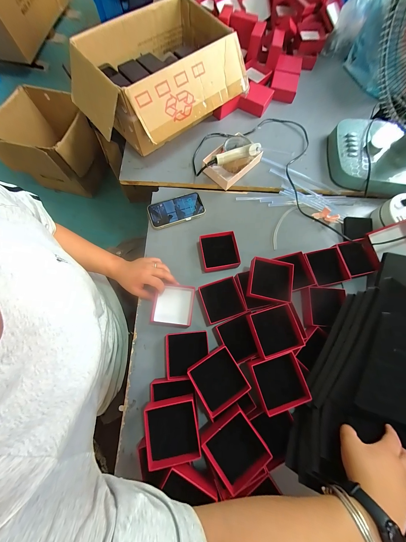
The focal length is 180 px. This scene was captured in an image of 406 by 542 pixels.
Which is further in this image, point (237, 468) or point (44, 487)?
point (237, 468)

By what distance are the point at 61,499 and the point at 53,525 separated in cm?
2.3

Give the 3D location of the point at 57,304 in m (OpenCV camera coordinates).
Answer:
(-0.213, 0.049, 0.268)

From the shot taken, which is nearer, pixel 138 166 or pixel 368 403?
pixel 368 403

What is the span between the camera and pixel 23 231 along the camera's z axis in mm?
258

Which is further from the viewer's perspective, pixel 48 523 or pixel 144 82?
pixel 144 82

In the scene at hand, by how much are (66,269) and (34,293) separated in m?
0.056

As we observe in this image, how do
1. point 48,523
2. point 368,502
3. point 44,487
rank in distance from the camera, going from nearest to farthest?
1. point 48,523
2. point 44,487
3. point 368,502

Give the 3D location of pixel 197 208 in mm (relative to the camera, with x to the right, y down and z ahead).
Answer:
(-16, -170, 501)

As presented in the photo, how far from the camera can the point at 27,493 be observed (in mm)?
144

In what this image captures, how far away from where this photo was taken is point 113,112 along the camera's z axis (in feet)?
1.376

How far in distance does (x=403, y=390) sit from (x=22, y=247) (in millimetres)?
639

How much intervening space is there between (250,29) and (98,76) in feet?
2.154

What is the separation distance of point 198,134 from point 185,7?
0.971 ft

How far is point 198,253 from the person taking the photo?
1.589 feet

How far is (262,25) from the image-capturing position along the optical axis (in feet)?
2.031

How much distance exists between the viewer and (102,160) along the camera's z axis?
1.291 m

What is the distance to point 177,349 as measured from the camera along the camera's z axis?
0.411 meters

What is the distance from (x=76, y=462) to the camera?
210 millimetres

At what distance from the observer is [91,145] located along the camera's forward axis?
1.230m

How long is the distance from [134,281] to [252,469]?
40.8 cm

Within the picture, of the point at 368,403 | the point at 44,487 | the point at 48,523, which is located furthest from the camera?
the point at 368,403

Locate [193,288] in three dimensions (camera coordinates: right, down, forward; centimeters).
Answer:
(-2.4, 4.3, 44.4)
